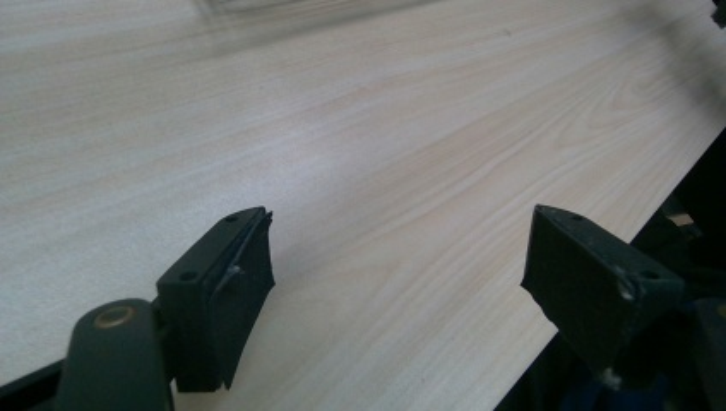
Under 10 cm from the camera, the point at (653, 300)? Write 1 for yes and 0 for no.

1

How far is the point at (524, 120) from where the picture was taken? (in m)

0.220 m.

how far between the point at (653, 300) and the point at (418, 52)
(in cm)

The distance is about 17.0 cm.

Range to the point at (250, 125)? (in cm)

About 14.7 cm from the camera.

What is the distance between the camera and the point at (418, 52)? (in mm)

Depth: 201 mm.

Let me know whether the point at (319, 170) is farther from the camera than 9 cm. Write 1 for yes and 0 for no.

1

